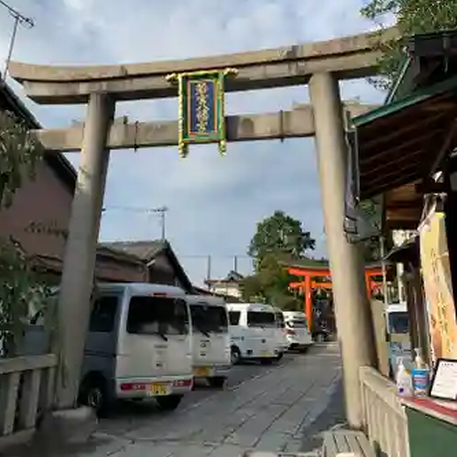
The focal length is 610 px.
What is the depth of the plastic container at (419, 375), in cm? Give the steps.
Edges: (419, 349), (419, 395)
Actual span ≈ 25.2 cm
Apparent span = 395 − 349 = 46 px
Distance from the camera = focal length × actual span / apparent span = 610 × 25.2 / 46 = 334.2 cm
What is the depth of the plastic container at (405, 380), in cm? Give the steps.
Edges: (400, 359), (405, 396)
Actual span ≈ 20.6 cm
Apparent span = √((405 − 400)² + (396 − 359)²) = 37 px
Distance from the camera = focal length × actual span / apparent span = 610 × 20.6 / 37 = 339.6 cm
